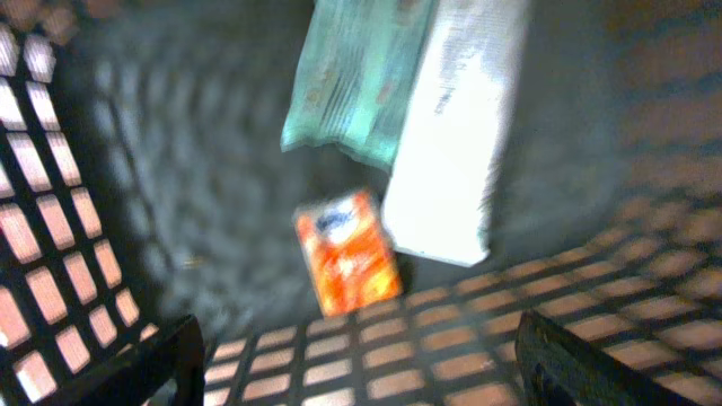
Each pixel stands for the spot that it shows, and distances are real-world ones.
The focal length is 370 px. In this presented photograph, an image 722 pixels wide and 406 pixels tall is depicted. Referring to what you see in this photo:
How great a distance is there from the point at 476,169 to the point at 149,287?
9.12 inches

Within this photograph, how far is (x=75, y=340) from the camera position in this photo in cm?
19.4

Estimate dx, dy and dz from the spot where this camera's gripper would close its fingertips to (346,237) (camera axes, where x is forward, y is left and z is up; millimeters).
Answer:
(134, 9, 13)

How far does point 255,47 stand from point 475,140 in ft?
0.492

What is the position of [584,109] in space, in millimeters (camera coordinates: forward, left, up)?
(250, -153, 64)

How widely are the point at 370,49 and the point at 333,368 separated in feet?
0.600

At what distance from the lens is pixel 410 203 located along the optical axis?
0.228 metres

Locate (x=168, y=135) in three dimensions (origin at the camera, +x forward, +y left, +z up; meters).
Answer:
(0.239, 0.127, 0.044)

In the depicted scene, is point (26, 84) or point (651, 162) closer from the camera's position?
point (26, 84)

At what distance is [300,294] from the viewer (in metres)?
0.258

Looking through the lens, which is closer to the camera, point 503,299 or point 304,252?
point 503,299

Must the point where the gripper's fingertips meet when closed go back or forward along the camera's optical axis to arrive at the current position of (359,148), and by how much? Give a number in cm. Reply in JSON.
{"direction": "forward", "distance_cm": 13.6}

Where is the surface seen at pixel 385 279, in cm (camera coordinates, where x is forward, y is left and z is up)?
(23.4, -1.5, -4.8)

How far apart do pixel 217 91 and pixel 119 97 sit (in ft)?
0.200

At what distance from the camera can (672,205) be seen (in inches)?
8.87

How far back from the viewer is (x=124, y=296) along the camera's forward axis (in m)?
0.233

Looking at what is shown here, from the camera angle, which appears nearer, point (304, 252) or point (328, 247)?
point (328, 247)

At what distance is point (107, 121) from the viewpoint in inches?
9.11

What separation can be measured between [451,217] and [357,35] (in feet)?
0.403

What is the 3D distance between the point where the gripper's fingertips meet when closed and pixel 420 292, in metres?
0.159

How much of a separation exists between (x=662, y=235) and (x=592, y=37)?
135 millimetres

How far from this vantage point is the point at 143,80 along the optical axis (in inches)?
9.08

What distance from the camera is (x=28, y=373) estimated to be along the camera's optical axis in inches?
6.65

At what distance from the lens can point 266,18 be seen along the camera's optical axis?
0.749 feet

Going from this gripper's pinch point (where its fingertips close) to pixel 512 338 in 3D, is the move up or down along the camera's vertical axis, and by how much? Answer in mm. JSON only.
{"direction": "down", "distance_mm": 37}
